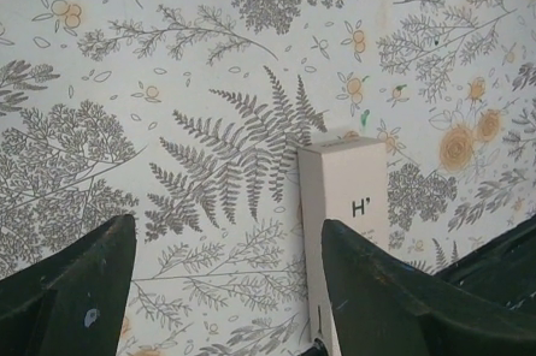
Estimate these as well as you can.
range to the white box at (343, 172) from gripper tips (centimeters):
20
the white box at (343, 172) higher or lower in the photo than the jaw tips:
higher
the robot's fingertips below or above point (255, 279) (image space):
above
